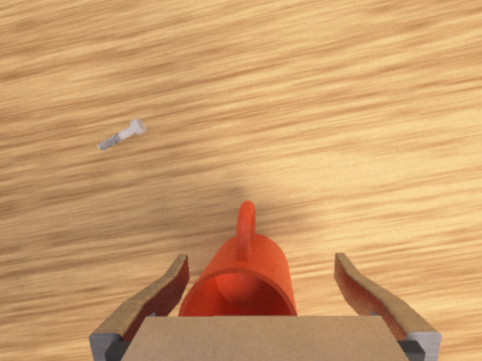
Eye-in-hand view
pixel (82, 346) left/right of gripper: Left
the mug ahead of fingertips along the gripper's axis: 5.0 centimetres
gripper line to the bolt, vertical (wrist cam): 8.4 centimetres up
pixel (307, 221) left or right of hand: Right
